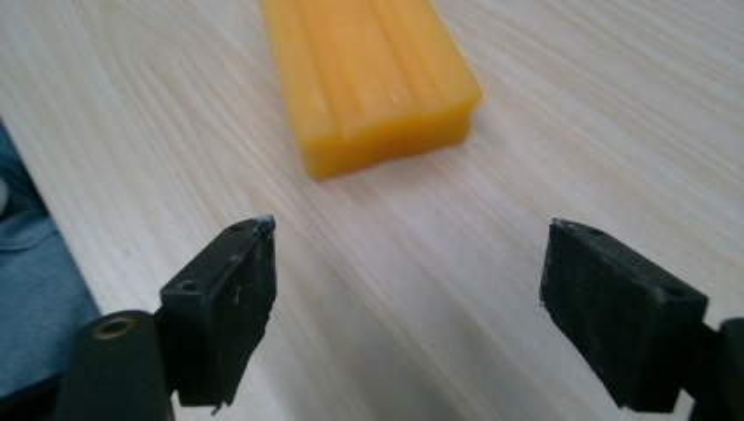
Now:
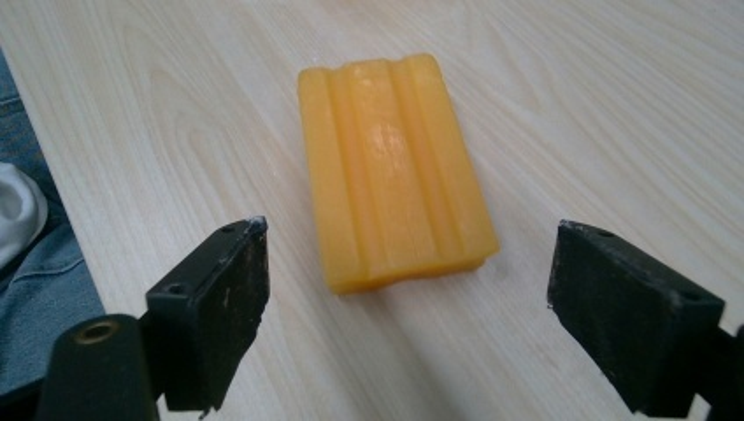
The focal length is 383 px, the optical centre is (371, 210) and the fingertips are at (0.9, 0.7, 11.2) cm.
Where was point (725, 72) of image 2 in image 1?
out of view
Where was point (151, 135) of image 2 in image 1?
[105, 62]
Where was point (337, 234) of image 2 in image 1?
[304, 96]
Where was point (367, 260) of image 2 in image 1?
[339, 116]
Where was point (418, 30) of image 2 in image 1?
out of view
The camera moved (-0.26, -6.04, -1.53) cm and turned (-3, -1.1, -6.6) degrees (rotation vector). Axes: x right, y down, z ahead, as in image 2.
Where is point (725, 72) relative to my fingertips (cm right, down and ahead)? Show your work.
In image 1: out of view, so can't triangulate
Estimated depth ≈ 22.3 cm
Right of the camera ≈ 20.8 cm
Down from the camera ≈ -8.1 cm
From the fingertips = (right, down, depth) - fingertips = (20.8, -8.1, 22.3) - (0.9, 0.7, 11.2) = (19.9, -8.8, 11.1) cm
Is that point where the fingertips would close? no
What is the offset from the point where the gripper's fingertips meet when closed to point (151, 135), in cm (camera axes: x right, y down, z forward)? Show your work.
In image 1: (105, 62)
Lens distortion: small
Corrected for the turn = (105, 62) rotated by (3, 1.1, 6.6) degrees = (130, 11)
Parallax in y = 11 - 135 = -124 px
Pixels from centre = 11 - 210 = -199 px
Depth = (focal length × move down - pixels from centre × move ahead) / parallax = (383 × (-6.04) - (-199) × (-1.53)) / (-124) = (-2313.32 - 304.47) / (-124) = -2617.79 / (-124) = 21.1 cm
Right of the camera = (x - centre x) × depth / focal length = (151 - 371) × 21.1 / 383 = -12.1 cm
Down from the camera = (y - centre y) × depth / focal length = (135 - 210) × 21.1 / 383 = -4.1 cm
From the fingertips = (right, down, depth) - fingertips = (-12.1, -4.1, 21.1) - (0.9, 0.7, 11.2) = (-13.0, -4.8, 9.9) cm
Is that point where the fingertips would close? no
